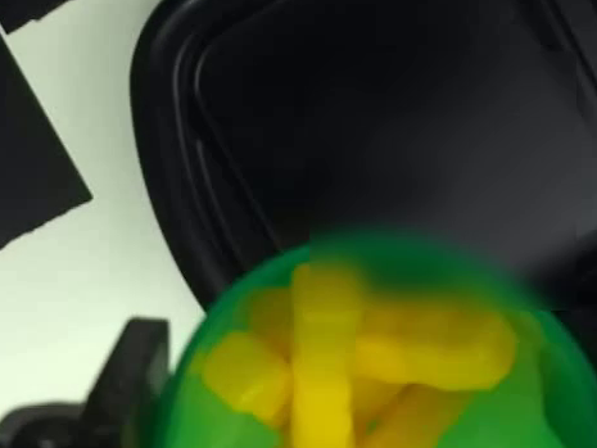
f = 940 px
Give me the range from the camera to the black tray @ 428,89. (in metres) About 0.290 m from the camera.
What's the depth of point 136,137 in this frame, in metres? Somewhere near 0.268 m.
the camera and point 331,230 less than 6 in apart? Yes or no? no
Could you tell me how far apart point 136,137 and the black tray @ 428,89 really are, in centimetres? I'd say 8.9 cm.
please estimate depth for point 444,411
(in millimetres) It's about 144 mm away.
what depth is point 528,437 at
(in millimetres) About 143 mm.
